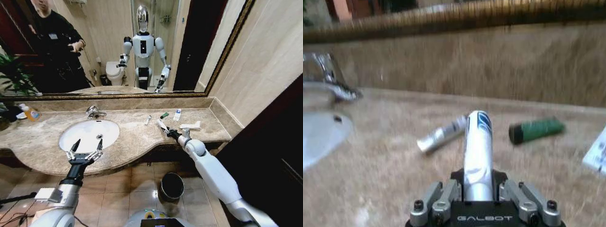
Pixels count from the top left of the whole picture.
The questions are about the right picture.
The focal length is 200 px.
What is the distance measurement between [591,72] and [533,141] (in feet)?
0.531

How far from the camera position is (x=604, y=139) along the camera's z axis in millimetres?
289

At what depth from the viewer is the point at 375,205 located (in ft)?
0.943

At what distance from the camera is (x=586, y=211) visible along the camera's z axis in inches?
8.68

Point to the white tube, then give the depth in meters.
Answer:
(478,150), 0.230 meters

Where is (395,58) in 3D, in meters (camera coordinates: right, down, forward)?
(-0.180, -0.128, 0.625)

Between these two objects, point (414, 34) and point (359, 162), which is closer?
point (359, 162)

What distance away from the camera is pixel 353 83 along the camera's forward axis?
2.522 feet

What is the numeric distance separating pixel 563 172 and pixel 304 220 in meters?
0.367

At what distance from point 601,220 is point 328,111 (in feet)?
2.389

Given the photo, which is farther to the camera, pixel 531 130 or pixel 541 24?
pixel 541 24

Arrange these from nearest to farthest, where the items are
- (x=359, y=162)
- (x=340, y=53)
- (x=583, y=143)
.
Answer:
(x=583, y=143)
(x=359, y=162)
(x=340, y=53)

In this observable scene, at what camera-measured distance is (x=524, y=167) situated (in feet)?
0.971

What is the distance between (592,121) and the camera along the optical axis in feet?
1.150

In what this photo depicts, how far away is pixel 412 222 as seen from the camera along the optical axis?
12.2cm

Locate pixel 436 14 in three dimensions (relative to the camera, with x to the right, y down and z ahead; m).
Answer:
(-0.046, -0.185, 0.501)

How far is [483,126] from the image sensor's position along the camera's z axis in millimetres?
260

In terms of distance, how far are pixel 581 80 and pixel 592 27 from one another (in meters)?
0.076
